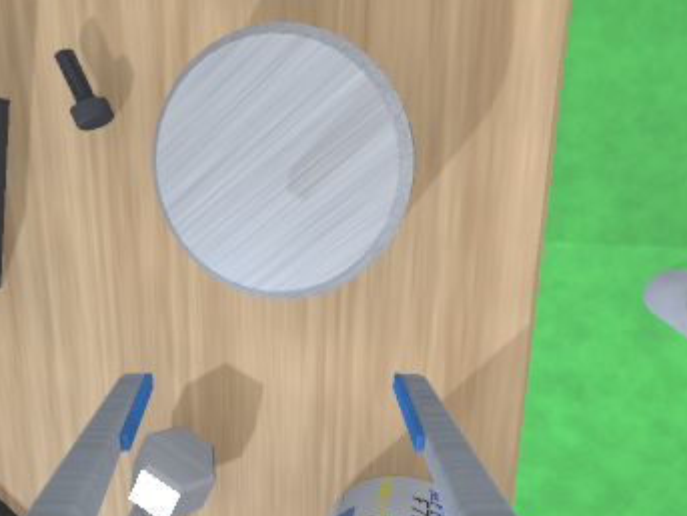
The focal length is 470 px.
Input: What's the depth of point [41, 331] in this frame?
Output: Roughly 8.2 inches.
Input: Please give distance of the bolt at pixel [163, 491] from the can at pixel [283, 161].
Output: Best guess: 5.4 inches.
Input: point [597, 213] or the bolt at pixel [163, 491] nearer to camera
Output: The closer one is the bolt at pixel [163, 491].
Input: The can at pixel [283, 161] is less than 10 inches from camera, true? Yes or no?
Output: Yes.
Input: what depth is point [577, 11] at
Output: It's 30.9 inches away.
